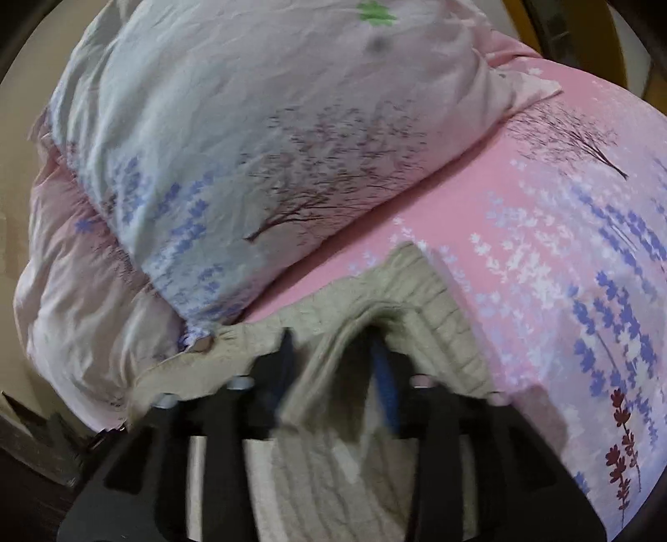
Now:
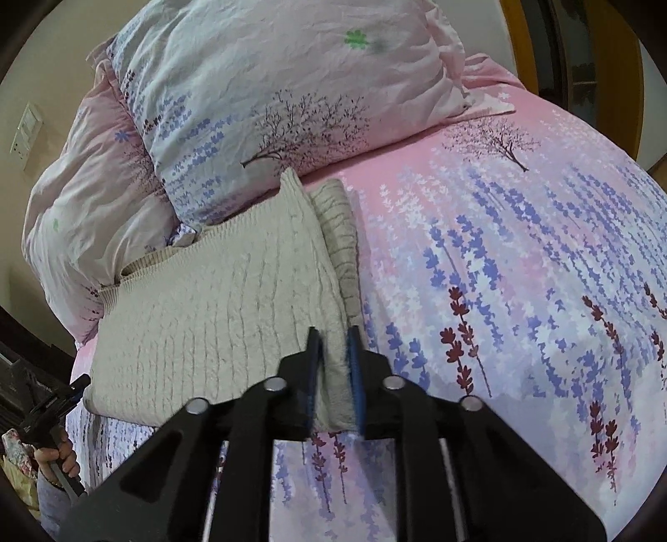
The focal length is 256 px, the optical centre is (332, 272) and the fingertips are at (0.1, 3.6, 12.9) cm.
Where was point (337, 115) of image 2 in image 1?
[380, 135]
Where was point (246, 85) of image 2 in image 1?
[220, 116]
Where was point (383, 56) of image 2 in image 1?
[419, 34]
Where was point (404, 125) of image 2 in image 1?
[465, 133]
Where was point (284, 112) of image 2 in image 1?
[294, 146]
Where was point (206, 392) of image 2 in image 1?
out of view
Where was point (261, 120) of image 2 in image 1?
[259, 167]
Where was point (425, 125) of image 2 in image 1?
[484, 127]
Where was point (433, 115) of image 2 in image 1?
[490, 112]
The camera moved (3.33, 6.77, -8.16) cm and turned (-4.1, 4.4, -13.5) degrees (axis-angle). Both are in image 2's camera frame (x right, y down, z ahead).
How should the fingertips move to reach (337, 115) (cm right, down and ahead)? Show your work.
In image 1: (380, 135)
Lens distortion: too large to triangulate
Depth by eye ≈ 21.7 cm
Right of the camera ≈ 0.5 cm
Down from the camera ≈ -15.4 cm
From the fingertips = (right, down, depth) − fingertips = (0.5, -15.4, 21.7) − (0.1, 3.6, 12.9) = (0.4, -19.0, 8.8) cm
If I closed now, would that point be between the fingertips? no
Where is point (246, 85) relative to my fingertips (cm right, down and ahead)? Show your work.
In image 1: (220, 116)
Lens distortion: too large to triangulate
Depth by eye ≈ 19.1 cm
Right of the camera ≈ -8.5 cm
Down from the camera ≈ -18.3 cm
From the fingertips = (right, down, depth) − fingertips = (-8.5, -18.3, 19.1) − (0.1, 3.6, 12.9) = (-8.6, -21.9, 6.2) cm
If I closed now, would that point be between the fingertips? no
